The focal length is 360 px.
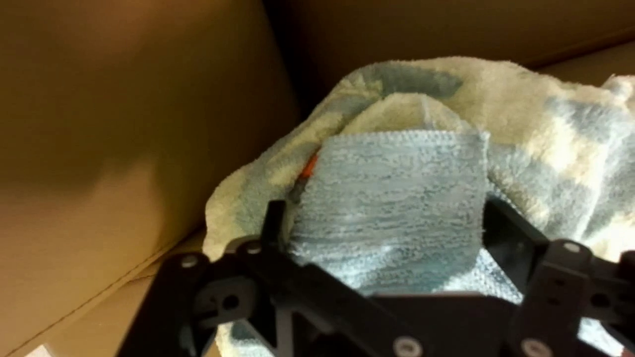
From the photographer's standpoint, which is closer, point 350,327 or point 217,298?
point 350,327

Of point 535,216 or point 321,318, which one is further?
point 535,216

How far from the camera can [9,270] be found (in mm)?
140

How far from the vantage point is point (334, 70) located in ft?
1.343

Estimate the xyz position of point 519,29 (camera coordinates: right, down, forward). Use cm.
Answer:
(19.7, -14.8, 36.0)

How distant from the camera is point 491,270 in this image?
0.151 meters

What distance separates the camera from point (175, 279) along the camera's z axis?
0.100m

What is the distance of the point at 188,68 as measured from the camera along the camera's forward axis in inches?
8.56

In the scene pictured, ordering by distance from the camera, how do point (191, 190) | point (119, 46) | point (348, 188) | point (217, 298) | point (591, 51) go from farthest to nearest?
1. point (591, 51)
2. point (191, 190)
3. point (119, 46)
4. point (348, 188)
5. point (217, 298)

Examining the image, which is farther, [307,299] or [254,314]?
[254,314]

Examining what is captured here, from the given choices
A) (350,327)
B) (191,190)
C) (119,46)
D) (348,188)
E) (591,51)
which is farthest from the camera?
(591,51)

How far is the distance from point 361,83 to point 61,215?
0.515 ft

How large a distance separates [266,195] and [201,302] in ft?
0.257

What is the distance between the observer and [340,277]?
0.462 ft

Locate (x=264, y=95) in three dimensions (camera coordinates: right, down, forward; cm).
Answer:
(-4.8, -7.3, 31.5)

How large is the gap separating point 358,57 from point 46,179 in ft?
1.052

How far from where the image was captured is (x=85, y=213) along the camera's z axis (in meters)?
0.163

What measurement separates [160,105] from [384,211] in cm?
13.6

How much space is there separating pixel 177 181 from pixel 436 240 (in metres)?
0.144

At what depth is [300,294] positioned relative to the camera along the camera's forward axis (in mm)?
88

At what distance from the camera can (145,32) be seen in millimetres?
190

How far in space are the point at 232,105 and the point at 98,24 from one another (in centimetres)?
10.1

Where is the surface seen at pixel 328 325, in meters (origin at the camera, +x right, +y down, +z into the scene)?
(0.002, 0.032, 0.079)
